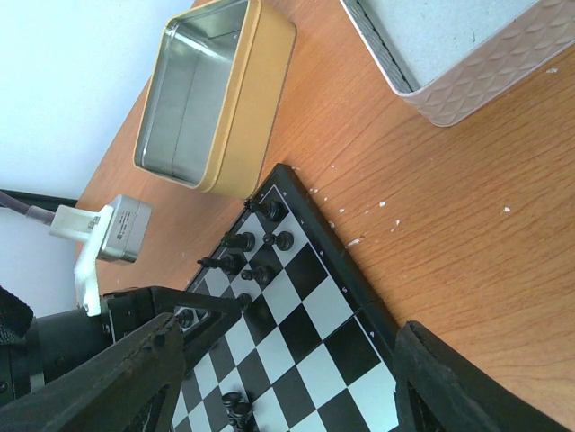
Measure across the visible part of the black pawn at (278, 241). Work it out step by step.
Actual size ~ 2.4 cm
Opposite edges: (263, 241), (293, 241)
Size in pixels = 293 - 263 = 30 px
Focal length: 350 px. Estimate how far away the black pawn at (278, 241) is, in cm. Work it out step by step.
Depth = focal length * actual size / size in pixels = 350 * 2.4 / 30 = 28.0 cm
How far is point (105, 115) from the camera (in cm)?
67.9
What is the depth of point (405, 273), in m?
0.223
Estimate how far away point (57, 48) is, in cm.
54.5
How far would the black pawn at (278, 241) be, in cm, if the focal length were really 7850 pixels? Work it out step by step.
Depth = focal length * actual size / size in pixels = 7850 * 2.4 / 30 = 628.0 cm
